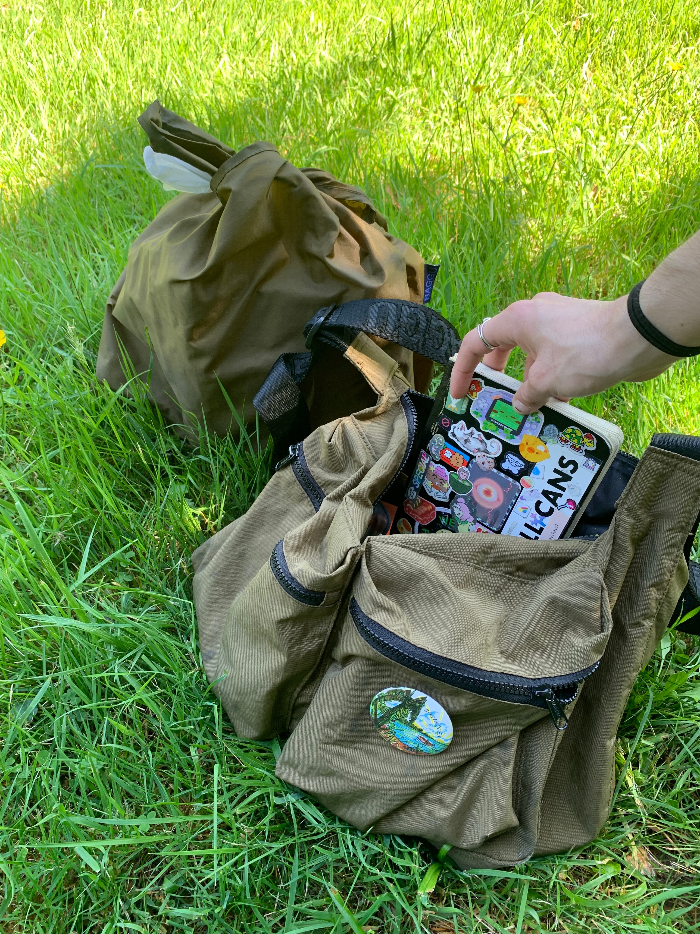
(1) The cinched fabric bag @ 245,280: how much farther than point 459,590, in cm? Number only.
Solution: 14.1
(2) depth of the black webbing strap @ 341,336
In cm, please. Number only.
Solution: 73.4
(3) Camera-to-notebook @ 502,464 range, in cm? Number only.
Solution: 66.9
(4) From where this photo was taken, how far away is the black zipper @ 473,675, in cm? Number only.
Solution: 56.7
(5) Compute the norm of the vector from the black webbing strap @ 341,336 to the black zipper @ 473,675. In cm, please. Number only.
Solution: 30.6
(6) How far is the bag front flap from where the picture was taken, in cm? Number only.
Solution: 60.9
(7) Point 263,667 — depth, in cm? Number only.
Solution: 63.2
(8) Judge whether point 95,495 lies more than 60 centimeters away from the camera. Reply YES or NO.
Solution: YES
